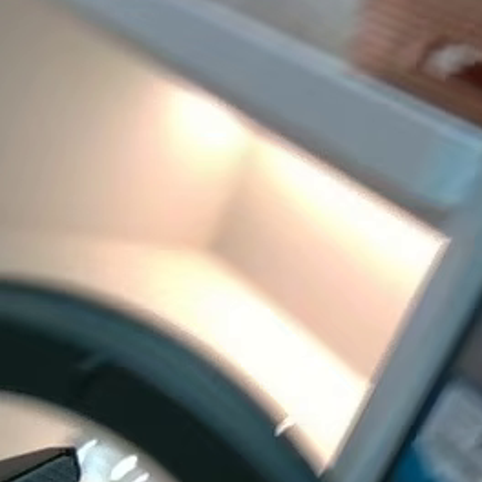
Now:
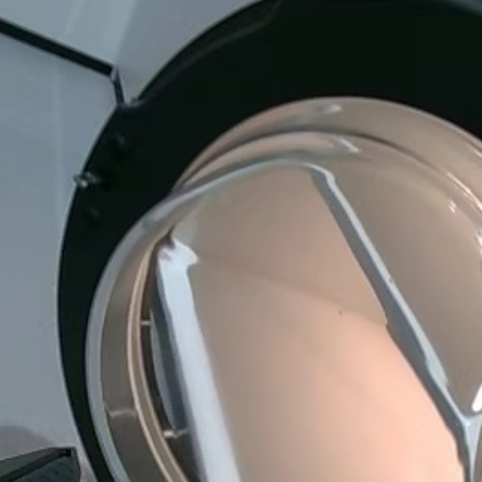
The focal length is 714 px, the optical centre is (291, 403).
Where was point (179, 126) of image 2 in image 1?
out of view
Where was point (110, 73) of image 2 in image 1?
out of view
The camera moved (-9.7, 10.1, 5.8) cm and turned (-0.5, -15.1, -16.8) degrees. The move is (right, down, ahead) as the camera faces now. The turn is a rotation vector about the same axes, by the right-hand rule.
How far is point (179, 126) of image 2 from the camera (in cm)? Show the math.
In image 1: out of view, so can't triangulate
Depth ≈ 38.8 cm
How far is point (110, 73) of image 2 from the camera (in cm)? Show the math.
In image 1: out of view, so can't triangulate
Depth ≈ 153.1 cm
